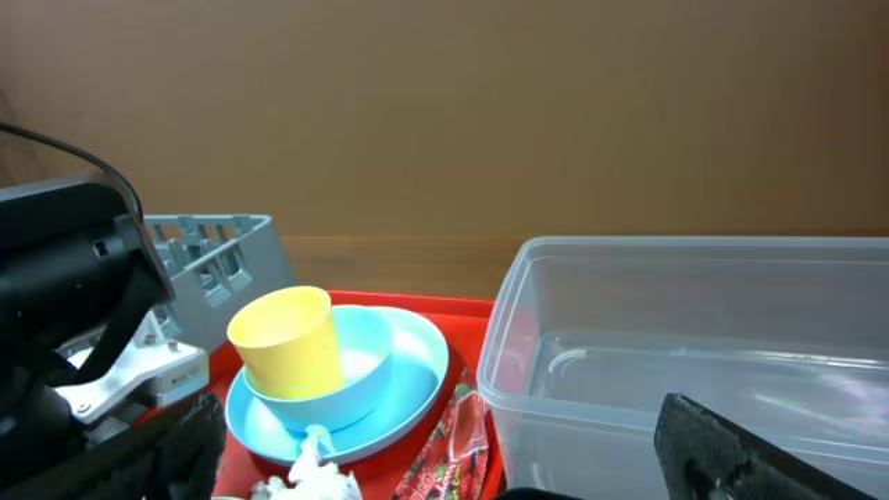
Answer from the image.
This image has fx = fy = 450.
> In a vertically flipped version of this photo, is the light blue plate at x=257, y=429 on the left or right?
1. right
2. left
2. left
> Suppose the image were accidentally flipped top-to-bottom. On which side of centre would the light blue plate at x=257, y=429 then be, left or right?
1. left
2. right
1. left
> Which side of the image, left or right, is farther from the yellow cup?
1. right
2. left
1. right
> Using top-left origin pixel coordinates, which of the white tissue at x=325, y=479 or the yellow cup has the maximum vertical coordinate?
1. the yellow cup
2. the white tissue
2. the white tissue
